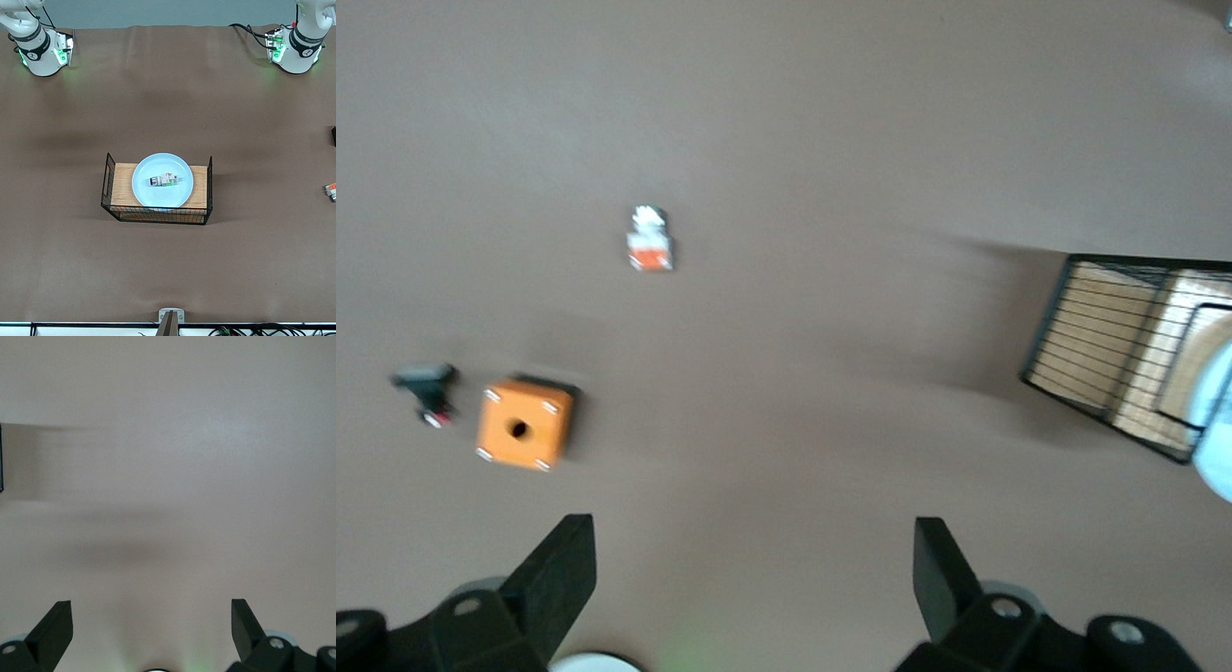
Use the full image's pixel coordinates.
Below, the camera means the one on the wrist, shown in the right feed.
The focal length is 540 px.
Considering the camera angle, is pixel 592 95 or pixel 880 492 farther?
pixel 880 492

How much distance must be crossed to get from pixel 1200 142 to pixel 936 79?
312mm

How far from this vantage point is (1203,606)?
728mm

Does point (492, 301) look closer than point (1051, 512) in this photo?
Yes

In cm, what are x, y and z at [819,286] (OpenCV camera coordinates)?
(3.5, -6.2, 60.7)

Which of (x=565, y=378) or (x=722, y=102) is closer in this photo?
(x=722, y=102)

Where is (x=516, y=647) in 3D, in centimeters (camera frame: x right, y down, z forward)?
(-4.3, 4.9, 8.6)

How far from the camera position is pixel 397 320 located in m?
0.583

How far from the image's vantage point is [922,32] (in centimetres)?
56.2

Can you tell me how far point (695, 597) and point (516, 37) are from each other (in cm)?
65.3

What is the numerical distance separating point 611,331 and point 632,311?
3.4 centimetres

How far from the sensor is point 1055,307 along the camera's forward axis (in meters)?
0.622

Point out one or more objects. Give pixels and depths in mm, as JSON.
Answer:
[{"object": "table", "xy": [827, 169], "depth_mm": 583}, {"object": "orange box", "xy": [525, 423], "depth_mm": 566}]

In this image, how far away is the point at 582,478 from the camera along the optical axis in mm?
632

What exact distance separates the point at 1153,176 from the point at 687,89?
0.525 m

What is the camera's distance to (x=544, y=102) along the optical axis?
550 mm

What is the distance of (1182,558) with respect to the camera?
2.331ft

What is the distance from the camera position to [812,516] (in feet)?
2.169
